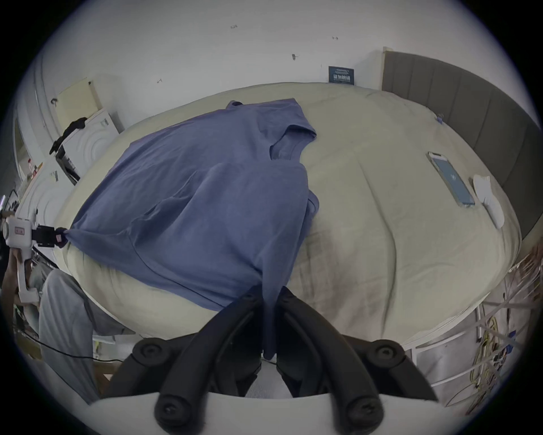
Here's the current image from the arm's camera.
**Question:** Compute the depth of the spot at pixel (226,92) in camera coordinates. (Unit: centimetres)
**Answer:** 72.6 cm from the camera.

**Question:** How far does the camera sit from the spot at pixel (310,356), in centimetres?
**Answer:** The depth is 4.9 cm.

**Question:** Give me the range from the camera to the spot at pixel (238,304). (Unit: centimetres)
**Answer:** 8.1 cm.

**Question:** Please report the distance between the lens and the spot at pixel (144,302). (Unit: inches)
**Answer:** It's 5.2 in away.

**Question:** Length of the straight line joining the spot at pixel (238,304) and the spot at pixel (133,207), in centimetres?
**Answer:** Around 26.7 cm.

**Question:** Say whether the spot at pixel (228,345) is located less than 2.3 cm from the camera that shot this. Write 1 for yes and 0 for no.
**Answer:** 0

